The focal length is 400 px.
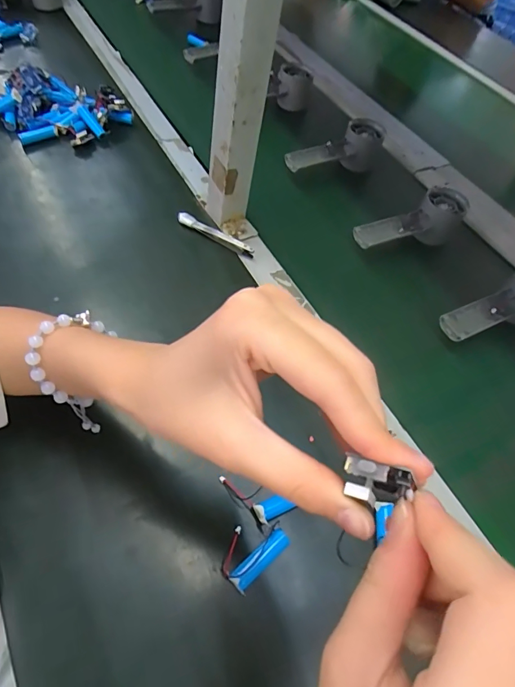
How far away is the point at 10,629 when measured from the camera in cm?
27.3

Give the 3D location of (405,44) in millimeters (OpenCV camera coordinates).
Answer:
(491, -991, 1327)

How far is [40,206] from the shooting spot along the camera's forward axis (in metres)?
0.489

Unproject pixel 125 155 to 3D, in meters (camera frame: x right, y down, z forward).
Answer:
(-0.186, -0.265, 0.564)

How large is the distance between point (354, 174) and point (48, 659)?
2.134 feet

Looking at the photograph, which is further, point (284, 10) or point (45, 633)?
point (284, 10)

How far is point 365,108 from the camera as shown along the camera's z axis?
73.7cm

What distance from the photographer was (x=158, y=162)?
55.6cm

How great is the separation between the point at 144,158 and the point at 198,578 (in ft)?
1.712

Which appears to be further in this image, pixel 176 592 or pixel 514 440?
pixel 514 440

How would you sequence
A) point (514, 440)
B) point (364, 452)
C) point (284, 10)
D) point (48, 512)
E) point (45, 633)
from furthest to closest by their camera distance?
1. point (284, 10)
2. point (514, 440)
3. point (48, 512)
4. point (45, 633)
5. point (364, 452)

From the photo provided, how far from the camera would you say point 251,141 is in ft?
1.381

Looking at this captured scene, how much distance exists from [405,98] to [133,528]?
1.730 m

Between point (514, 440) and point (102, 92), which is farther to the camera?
point (102, 92)

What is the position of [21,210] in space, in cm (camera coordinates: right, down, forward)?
(-28.4, -16.1, 48.2)

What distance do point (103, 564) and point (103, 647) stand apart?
0.166ft

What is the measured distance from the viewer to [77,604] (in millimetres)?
287

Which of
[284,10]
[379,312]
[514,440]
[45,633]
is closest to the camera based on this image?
[45,633]

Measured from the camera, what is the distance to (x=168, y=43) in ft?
2.787

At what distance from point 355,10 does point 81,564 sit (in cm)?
171.9

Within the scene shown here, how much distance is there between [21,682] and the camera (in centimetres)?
26.0

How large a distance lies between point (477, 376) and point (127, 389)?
0.385m

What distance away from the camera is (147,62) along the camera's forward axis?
0.937 meters
